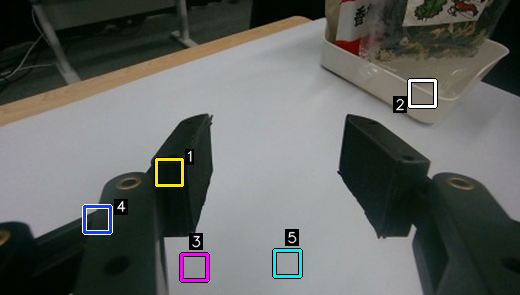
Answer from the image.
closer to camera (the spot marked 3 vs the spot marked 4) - The spot marked 4.
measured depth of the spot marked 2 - 0.357 meters.
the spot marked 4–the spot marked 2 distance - 0.403 meters.
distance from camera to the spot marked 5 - 0.229 meters.
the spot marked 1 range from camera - 0.075 meters.
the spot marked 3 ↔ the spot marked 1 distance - 0.173 meters.
